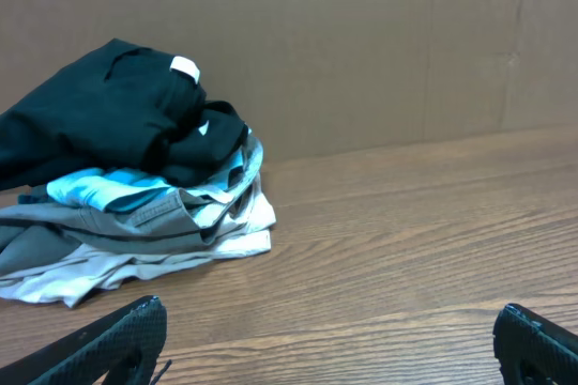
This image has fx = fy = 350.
Input: For this image, determine the depth of the black fabric at pixel column 111, row 116. Round it.
Output: 0.32 meters
Input: Is the black fabric at pixel column 111, row 116 positioned to the left or right of the gripper in this frame?
Output: left
